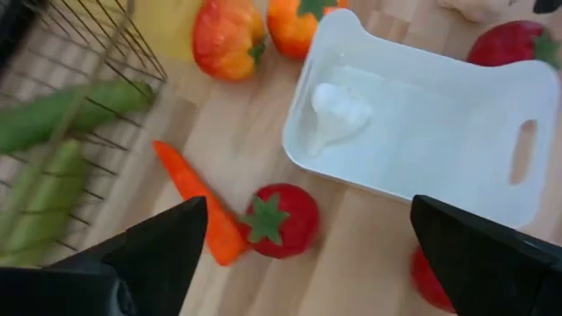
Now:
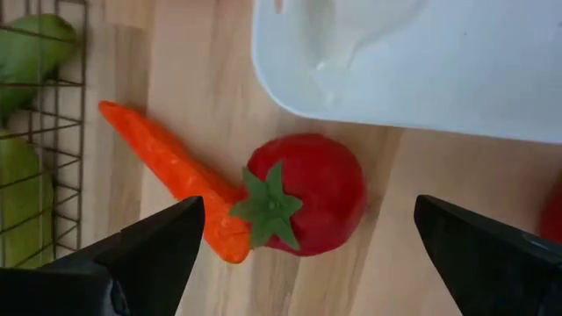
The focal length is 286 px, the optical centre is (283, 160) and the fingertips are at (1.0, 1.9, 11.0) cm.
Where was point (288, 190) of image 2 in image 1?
[281, 206]
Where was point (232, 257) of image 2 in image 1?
[223, 261]
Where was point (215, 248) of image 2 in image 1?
[212, 253]
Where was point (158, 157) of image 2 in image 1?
[185, 184]
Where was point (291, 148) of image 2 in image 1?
[284, 187]
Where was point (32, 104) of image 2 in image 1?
[92, 129]
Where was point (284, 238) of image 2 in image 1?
[272, 237]
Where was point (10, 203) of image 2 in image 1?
[44, 190]
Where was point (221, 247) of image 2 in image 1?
[217, 252]
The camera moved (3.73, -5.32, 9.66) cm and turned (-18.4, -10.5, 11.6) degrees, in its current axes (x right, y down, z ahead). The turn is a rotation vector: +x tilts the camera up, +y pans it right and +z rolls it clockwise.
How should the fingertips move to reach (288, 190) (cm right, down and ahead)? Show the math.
Match in image 1: (281, 206)
Lens distortion: small
Corrected for the turn = (281, 206) rotated by (18.4, 10.5, -11.6) degrees = (334, 108)
Shift in y = 108 − 190 = -82 px
Pixels from centre = 108 − 160 = -52 px
Depth = (focal length × move down − pixels from centre × move ahead) / shift = (286 × (-5.32) − (-52) × 9.66) / (-82) = (-1521.52 − (-502.32)) / (-82) = -1019.2 / (-82) = 12.4 cm
Right of the camera = (x − centre x) × depth / focal length = (288 − 283) × 12.4 / 286 = 0.2 cm
Down from the camera = (y − centre y) × depth / focal length = (190 − 160) × 12.4 / 286 = 1.3 cm
From the fingertips = (right, down, depth) − fingertips = (0.2, 1.3, 12.4) − (1.0, 1.9, 11.0) = (-0.8, -0.6, 1.4) cm
Between the fingers? no
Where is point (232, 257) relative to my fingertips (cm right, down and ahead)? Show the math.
Match in image 1: (223, 261)
Lens distortion: small
Corrected for the turn = (223, 261) rotated by (18.4, 10.5, -11.6) degrees = (289, 169)
Shift in y = 169 − 257 = -88 px
Pixels from centre = 169 − 160 = 9 px
Depth = (focal length × move down − pixels from centre × move ahead) / shift = (286 × (-5.32) − 9 × 9.66) / (-88) = (-1521.52 − 86.94) / (-88) = -1608.46 / (-88) = 18.3 cm
Right of the camera = (x − centre x) × depth / focal length = (232 − 283) × 18.3 / 286 = -3.3 cm
Down from the camera = (y − centre y) × depth / focal length = (257 − 160) × 18.3 / 286 = 6.2 cm
From the fingertips = (right, down, depth) − fingertips = (-3.3, 6.2, 18.3) − (1.0, 1.9, 11.0) = (-4.3, 4.3, 7.3) cm
Between the fingers? no
